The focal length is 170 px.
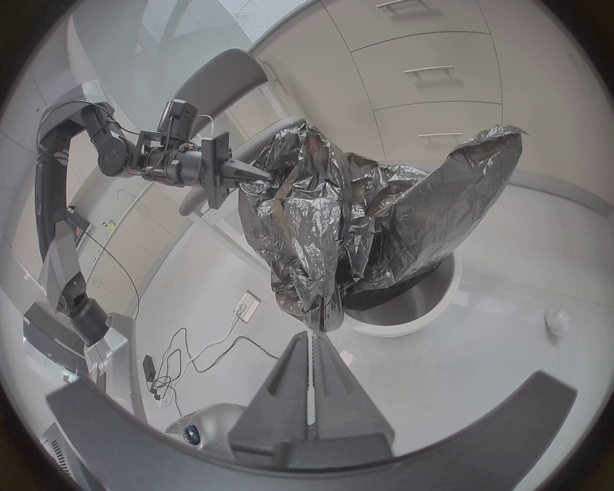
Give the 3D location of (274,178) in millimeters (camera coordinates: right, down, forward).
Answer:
(-43, -91, 213)

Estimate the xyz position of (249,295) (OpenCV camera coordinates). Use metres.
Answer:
(-0.253, 0.218, 0.697)

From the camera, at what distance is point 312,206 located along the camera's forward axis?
135 millimetres

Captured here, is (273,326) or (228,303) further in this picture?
(228,303)

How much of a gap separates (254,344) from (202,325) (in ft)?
1.28

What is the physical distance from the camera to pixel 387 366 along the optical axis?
0.33 m

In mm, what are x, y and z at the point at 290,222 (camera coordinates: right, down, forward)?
(-14, -20, 142)

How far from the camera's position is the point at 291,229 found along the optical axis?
141 millimetres

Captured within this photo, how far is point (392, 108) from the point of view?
0.43m

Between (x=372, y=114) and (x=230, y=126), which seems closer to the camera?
(x=372, y=114)

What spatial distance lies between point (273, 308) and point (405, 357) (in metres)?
0.46

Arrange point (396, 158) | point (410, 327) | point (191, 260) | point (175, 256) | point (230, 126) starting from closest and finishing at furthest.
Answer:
point (410, 327) → point (396, 158) → point (230, 126) → point (191, 260) → point (175, 256)

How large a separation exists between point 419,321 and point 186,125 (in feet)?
1.34

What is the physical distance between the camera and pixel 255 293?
0.68 m

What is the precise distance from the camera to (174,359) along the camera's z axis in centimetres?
65.2

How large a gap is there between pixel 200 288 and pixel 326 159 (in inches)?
43.32

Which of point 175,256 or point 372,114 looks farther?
point 175,256

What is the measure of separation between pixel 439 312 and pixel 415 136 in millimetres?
623

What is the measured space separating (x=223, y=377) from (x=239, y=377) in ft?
0.29

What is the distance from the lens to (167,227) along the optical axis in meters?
1.74

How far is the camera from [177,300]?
3.279ft

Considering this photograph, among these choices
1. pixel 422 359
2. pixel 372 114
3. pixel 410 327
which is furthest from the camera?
pixel 372 114

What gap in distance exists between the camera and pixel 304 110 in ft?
1.99
